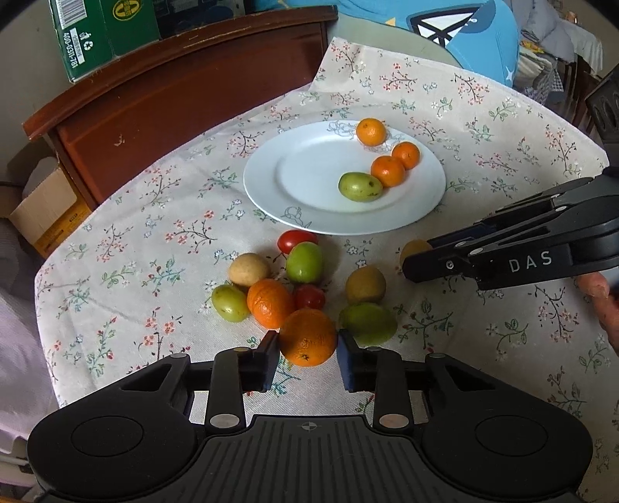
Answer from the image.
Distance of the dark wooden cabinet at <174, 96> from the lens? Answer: 28.8 centimeters
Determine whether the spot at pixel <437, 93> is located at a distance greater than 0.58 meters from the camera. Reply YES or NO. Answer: NO
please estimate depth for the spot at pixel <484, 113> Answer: 30.6 centimeters
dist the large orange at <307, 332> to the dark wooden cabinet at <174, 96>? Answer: 33.4 centimeters
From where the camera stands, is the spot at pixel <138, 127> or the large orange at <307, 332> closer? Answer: The large orange at <307, 332>
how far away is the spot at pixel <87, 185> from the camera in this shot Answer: 26.9 centimeters
